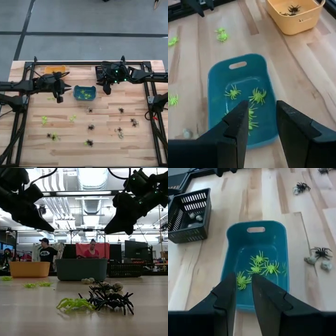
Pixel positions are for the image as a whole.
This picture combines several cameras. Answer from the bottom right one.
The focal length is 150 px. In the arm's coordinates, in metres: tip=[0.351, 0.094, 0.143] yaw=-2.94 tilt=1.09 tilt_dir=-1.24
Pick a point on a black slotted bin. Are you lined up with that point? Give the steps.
Black slotted bin: at (189, 214)
Going straight down, the gripper lands at: (263, 331)
Gap right in the picture ≈ -0.166 m
Gap up in the picture ≈ 0.315 m
Picture right, in the arm's axes = (cos(yaw), sin(yaw)) = (cos(-2.94), sin(-2.94)) = (-0.980, -0.200)
Picture up, in the arm's axes = (-sin(yaw), cos(yaw)) = (0.200, -0.980)
Move = gap right × picture right + gap up × picture up = -0.166 × (-0.980, -0.200) + 0.315 × (0.200, -0.980) = (0.226, -0.275) m
Goal = tip + move = (0.351, 0.094) + (0.226, -0.275) = (0.577, -0.181) m
Distance to move = √(0.226² + (-0.275)²) = 0.356 m
Lined up (within 0.02 m)? 0.356 ≥ 0.02, so no
